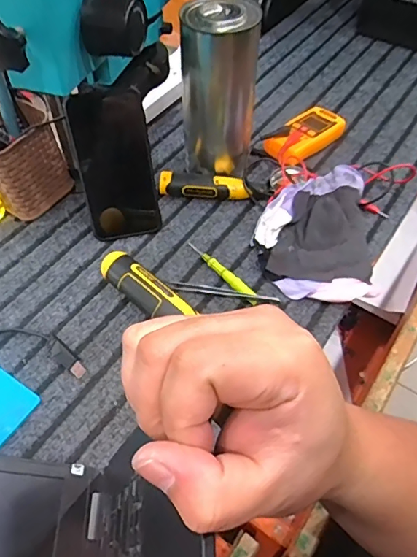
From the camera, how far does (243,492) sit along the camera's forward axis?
0.176 metres

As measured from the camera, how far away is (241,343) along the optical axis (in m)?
0.184

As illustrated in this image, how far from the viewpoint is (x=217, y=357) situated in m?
0.176

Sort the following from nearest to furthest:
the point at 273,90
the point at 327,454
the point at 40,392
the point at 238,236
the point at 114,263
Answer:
the point at 327,454 < the point at 40,392 < the point at 114,263 < the point at 238,236 < the point at 273,90

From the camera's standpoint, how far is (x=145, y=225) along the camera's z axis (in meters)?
0.621

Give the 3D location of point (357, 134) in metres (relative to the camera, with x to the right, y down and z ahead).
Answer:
(0.213, -0.206, 0.678)

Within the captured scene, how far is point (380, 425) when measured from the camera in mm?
280

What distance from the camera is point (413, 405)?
126.3cm

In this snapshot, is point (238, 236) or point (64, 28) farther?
point (238, 236)

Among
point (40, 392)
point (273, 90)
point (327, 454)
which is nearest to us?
point (327, 454)

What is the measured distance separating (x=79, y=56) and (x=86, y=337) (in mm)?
264

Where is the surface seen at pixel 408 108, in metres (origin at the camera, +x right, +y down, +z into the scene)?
(0.305, -0.260, 0.725)

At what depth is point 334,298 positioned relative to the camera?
498mm

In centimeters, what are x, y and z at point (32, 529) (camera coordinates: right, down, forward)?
(-13.0, 18.5, 34.6)

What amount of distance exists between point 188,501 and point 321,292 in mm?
361

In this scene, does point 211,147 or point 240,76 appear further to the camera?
point 211,147

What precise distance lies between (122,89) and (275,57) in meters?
0.412

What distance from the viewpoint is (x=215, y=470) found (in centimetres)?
17.4

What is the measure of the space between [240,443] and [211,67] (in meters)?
0.426

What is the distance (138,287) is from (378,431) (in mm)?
274

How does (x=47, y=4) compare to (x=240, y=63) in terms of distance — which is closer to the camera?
(x=47, y=4)

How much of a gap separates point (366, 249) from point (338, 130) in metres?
0.219

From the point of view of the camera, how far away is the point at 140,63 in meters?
0.524
